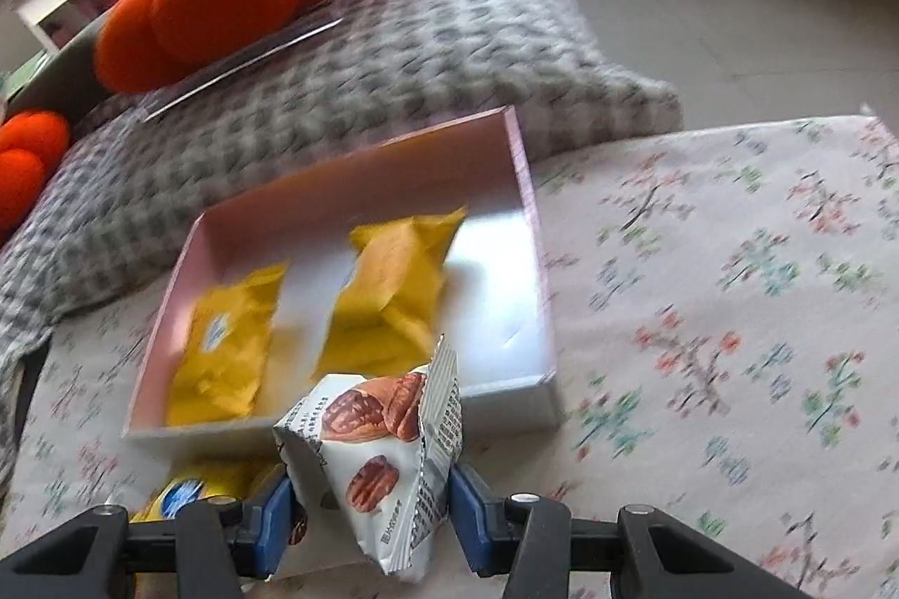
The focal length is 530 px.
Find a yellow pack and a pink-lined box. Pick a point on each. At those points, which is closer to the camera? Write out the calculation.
Yellow pack: pixel (218, 380), depth ≈ 29.1 cm
Pink-lined box: pixel (300, 218), depth ≈ 38.6 cm
Comparison: 29.1 < 38.6
Answer: yellow pack
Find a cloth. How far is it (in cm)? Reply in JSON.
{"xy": [747, 285], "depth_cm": 21.9}
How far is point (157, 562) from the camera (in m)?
0.086
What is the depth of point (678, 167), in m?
0.274
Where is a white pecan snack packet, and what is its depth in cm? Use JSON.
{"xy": [367, 450], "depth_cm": 12.1}
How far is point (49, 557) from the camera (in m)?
0.071
